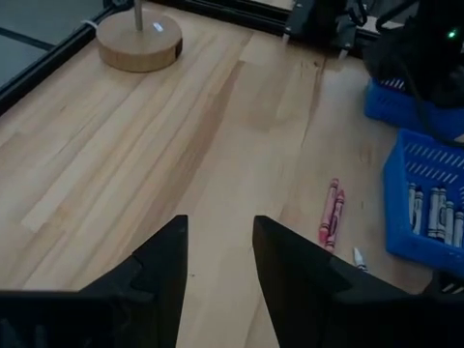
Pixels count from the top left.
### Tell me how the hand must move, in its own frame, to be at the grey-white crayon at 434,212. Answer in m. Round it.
0.27 meters to the right; 0.11 meters down; 0.23 meters forward

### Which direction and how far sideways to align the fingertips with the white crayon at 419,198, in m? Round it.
0.26 meters to the right

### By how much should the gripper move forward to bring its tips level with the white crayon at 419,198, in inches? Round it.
10 inches

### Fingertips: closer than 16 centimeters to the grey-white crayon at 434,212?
No

